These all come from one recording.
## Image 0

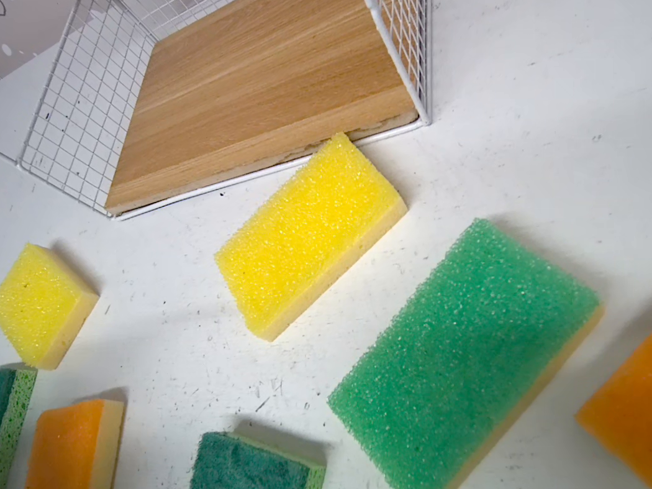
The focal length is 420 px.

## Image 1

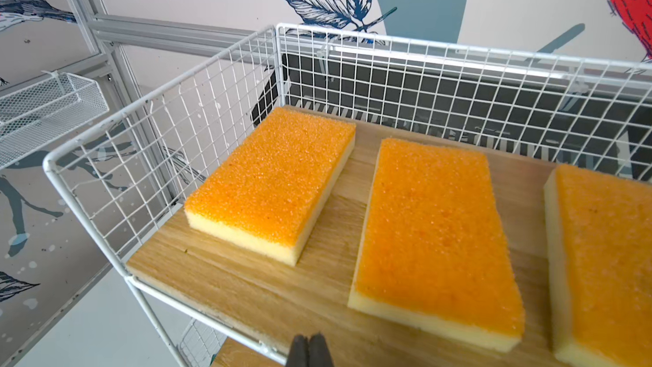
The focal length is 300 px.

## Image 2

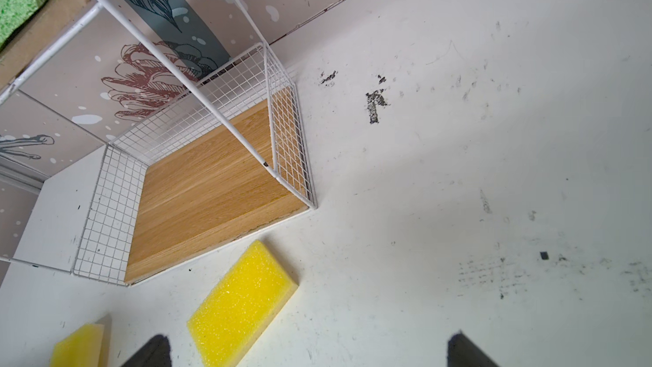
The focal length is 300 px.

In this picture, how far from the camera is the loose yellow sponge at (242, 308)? Depth: 11.7 inches.
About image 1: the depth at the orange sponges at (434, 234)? Depth: 5.9 inches.
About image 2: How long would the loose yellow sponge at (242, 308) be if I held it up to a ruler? Probably 4.6 inches.
